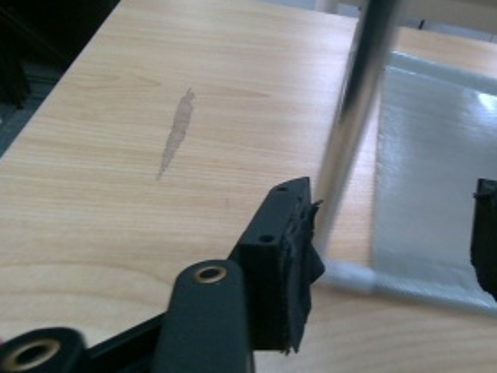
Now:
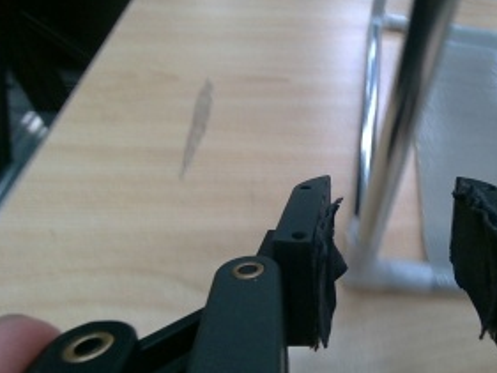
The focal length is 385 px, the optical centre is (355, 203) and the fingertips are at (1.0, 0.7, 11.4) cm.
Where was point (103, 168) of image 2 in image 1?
[80, 165]
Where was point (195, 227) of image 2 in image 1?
[170, 228]
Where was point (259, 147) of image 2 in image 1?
[236, 157]
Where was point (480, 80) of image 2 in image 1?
[444, 112]
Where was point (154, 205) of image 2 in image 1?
[130, 205]
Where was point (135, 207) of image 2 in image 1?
[111, 205]
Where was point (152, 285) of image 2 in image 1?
[125, 281]
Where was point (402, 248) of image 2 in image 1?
[356, 256]
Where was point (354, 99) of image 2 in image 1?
[329, 119]
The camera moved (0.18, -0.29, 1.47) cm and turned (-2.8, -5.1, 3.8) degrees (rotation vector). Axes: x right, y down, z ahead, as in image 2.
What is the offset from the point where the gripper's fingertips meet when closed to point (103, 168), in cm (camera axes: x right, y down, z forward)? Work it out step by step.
In image 1: (80, 165)
Lens distortion: small
Without the rotation = (80, 165) rotated by (2.8, 5.1, -3.8) degrees = (125, 165)
Disparity in x = 125 − 103 = 22 px
Pixels from centre = 125 − 355 = -230 px
Depth = (focal length × move right − pixels from centre × move ahead) ÷ disparity = (385 × 0.18 − (-230) × 1.47) ÷ 22 = (69.3 − (-338.1)) ÷ 22 = 407.4 ÷ 22 = 18.5 cm
Right of the camera = (x − centre x) × depth ÷ focal length = (103 − 355) × 18.5 ÷ 385 = -12.1 cm
Down from the camera = (y − centre y) × depth ÷ focal length = (168 − 203) × 18.5 ÷ 385 = -1.7 cm
Offset = (right, down, depth) − fingertips = (-12.1, -1.7, 18.5) − (1.0, 0.7, 11.4) = (-13.1, -2.4, 7.1) cm
Between the fingers? no
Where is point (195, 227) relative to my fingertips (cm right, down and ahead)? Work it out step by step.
In image 1: (170, 228)
Lens distortion: small
Without the rotation = (170, 228) rotated by (2.8, 5.1, -3.8) degrees = (212, 219)
Disparity in x = 212 − 195 = 17 px
Pixels from centre = 212 − 355 = -143 px
Depth = (focal length × move right − pixels from centre × move ahead) ÷ disparity = (385 × 0.18 − (-143) × 1.47) ÷ 17 = (69.3 − (-210.21)) ÷ 17 = 279.51 ÷ 17 = 16.4 cm
Right of the camera = (x − centre x) × depth ÷ focal length = (195 − 355) × 16.4 ÷ 385 = -6.8 cm
Down from the camera = (y − centre y) × depth ÷ focal length = (227 − 203) × 16.4 ÷ 385 = 1.0 cm
Offset = (right, down, depth) − fingertips = (-6.8, 1.0, 16.4) − (1.0, 0.7, 11.4) = (-7.8, 0.3, 5.0) cm
Between the fingers? no
